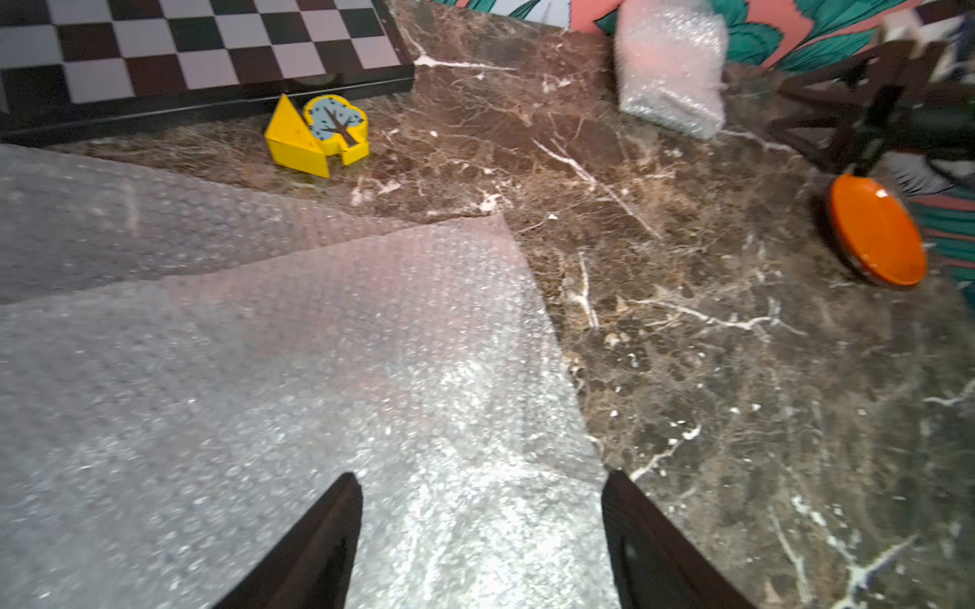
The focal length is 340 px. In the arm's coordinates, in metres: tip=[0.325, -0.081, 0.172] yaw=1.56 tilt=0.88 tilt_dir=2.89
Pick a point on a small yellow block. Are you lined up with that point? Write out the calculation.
Small yellow block: at (296, 150)
Where the gripper would land if it went straight down: (418, 461)
Offset right in the image ≈ -0.106 m
Offset up in the image ≈ 0.204 m
Image right, in the arm's axes = (cos(yaw), sin(yaw)) = (cos(1.56), sin(1.56)) = (0.011, 1.000)
Image up, in the arm's axes = (-sin(yaw), cos(yaw)) = (-1.000, 0.011)
Move = offset right × image right + offset up × image up = -0.106 × (0.011, 1.000) + 0.204 × (-1.000, 0.011) = (-0.205, -0.104) m
New position = tip + move = (0.325, -0.081) + (-0.205, -0.104) = (0.120, -0.185) m
Length of the move = √((-0.205)² + (-0.104)²) = 0.230 m
Lined up (within 0.02 m)? 0.230 ≥ 0.02, so no
